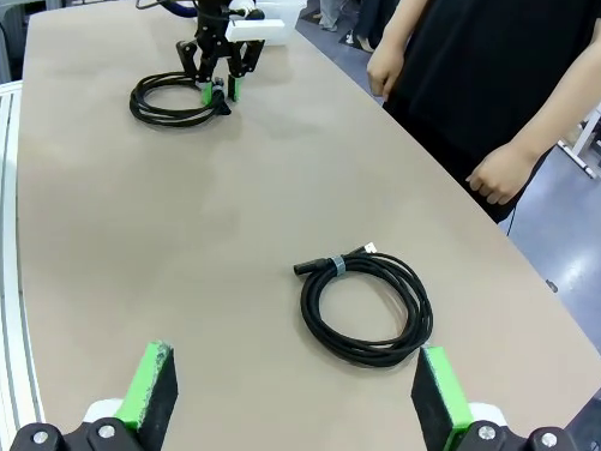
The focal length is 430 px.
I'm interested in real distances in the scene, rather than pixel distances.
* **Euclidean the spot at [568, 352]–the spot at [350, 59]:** 2.971 m
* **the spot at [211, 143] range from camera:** 0.585 m
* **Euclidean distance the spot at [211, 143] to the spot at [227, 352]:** 0.313 m
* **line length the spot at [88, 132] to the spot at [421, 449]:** 0.568 m
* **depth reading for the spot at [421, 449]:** 0.347 m
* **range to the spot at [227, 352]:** 0.379 m
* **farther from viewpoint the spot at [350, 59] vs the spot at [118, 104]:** The spot at [350, 59]
